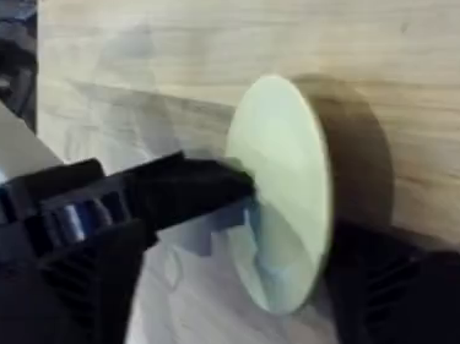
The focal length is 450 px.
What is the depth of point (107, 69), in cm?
41.3
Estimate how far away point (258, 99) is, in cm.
22.5
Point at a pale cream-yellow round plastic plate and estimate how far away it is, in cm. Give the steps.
Location: (276, 145)
Opposite edges: (278, 76), (281, 313)
Size in pixels = √((281 − 278)² + (313 − 76)²) = 237 px
Real size ≈ 10.9 cm
Distance from the camera = focal length × real size ÷ size in pixels = 450 × 10.9 ÷ 237 = 20.7 cm
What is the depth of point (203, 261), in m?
0.305
